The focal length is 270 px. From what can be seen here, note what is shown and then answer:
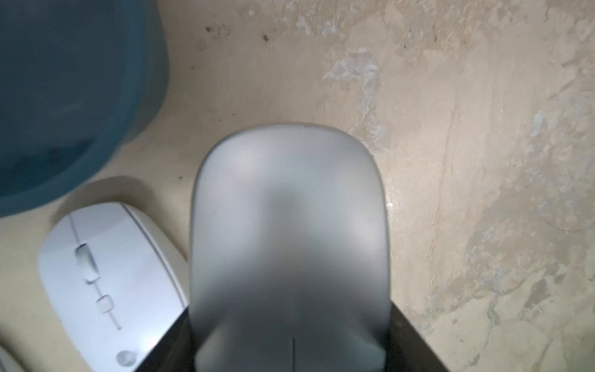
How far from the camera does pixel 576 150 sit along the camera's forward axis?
181mm

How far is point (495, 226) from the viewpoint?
185 millimetres

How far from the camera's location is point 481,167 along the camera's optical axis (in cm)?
17.2

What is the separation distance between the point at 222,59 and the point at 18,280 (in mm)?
148

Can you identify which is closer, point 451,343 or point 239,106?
point 239,106

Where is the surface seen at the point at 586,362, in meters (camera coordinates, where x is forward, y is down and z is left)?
(0.231, 0.128, -0.228)

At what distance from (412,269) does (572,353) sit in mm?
161

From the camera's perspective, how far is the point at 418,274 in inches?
7.25

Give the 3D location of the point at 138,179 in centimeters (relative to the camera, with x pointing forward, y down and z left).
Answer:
(13.8, -0.4, 8.1)

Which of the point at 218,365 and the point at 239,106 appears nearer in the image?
the point at 218,365

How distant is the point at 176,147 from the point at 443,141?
0.152 metres

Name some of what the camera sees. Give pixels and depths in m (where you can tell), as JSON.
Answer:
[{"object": "white plastic mouse", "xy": [107, 283], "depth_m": 0.130}, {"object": "grey mouse", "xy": [288, 233]}, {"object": "smooth silver-grey plastic mouse", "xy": [288, 258]}]

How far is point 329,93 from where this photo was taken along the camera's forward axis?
14.4 centimetres

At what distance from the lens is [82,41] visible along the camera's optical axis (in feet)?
0.382

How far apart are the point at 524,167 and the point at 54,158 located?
0.268 metres

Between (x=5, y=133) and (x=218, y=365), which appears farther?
(x=5, y=133)

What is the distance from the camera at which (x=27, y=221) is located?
0.135m

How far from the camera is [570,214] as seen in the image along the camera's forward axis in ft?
0.633
